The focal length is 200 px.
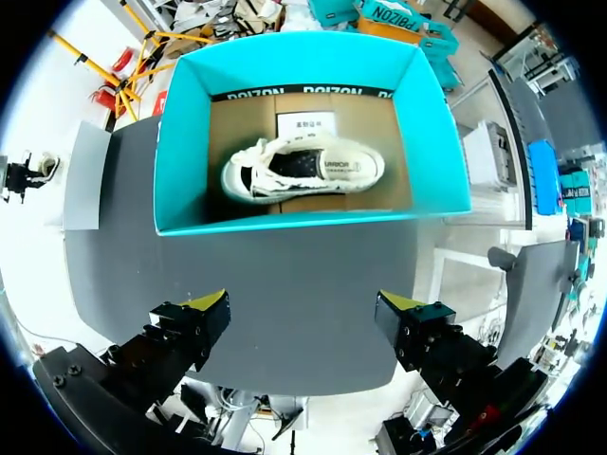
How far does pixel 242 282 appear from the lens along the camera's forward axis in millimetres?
348

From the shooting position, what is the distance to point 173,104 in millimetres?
204

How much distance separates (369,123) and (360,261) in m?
0.265

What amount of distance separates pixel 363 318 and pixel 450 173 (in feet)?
0.993

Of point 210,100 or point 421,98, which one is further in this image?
point 210,100

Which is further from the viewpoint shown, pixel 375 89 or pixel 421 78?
pixel 375 89

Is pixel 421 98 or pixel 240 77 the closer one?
pixel 421 98

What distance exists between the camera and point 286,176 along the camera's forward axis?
273mm

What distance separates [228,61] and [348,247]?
1.286ft

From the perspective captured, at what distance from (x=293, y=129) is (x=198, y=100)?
192mm

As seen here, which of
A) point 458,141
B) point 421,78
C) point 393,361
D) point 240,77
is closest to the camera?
point 458,141

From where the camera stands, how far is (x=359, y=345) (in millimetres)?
354

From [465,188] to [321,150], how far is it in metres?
0.213

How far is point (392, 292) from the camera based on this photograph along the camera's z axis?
35.3 centimetres

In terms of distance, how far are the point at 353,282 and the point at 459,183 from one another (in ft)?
0.815

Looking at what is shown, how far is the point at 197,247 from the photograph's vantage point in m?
0.347

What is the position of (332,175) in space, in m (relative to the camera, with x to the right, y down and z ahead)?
(0.043, -0.078, 0.304)

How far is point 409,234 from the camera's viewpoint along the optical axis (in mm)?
350

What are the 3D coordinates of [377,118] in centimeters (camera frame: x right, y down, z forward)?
(14.4, -21.5, 34.2)

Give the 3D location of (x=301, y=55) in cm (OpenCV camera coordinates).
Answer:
(-0.6, -27.5, 23.7)

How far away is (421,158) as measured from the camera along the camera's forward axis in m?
0.293

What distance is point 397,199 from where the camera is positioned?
0.344 metres

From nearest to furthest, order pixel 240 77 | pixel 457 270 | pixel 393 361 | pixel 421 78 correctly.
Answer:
pixel 421 78 → pixel 240 77 → pixel 393 361 → pixel 457 270
